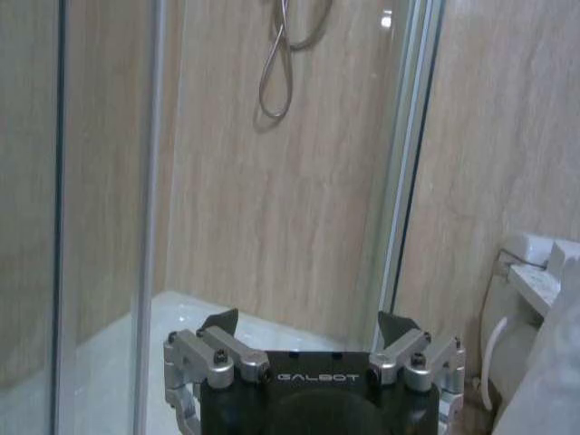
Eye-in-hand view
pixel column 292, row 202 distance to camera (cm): 117
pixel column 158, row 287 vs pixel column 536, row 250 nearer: pixel column 536, row 250
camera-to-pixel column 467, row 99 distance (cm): 106
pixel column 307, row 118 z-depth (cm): 114
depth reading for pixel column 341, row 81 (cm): 112
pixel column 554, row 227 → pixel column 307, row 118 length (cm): 92
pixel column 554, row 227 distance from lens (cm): 104
